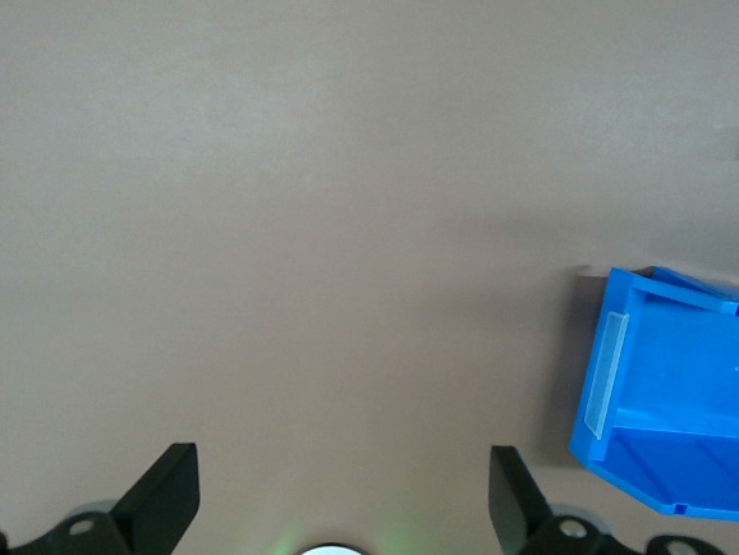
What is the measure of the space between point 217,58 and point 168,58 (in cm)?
5.7

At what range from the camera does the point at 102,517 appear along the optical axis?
0.108 m

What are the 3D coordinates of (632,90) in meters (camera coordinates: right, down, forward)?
(0.292, -0.208, 0.548)

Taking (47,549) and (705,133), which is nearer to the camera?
(47,549)

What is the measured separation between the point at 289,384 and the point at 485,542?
363 millimetres

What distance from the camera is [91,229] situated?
611mm

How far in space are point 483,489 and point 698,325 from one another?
1.146 feet

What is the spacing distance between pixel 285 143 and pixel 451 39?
0.218 meters

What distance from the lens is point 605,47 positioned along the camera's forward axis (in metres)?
0.540

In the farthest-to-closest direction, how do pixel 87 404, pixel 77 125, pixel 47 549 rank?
pixel 87 404, pixel 77 125, pixel 47 549

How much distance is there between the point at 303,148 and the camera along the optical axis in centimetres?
57.9

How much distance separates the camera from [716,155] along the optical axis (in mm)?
560

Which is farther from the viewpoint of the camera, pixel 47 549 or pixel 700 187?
pixel 700 187

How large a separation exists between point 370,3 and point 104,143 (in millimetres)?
346

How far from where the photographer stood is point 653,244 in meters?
0.586

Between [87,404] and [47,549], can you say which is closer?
[47,549]

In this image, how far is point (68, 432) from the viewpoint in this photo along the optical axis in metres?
0.676

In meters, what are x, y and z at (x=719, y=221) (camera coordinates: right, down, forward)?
(0.413, -0.066, 0.576)

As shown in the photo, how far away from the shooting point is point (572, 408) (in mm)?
638

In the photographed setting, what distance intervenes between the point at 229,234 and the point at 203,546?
462mm

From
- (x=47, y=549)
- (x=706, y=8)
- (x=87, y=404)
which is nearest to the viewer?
(x=47, y=549)

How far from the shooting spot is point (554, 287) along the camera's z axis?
0.603 meters

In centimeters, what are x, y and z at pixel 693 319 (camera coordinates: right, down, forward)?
(40.3, 5.2, 60.5)
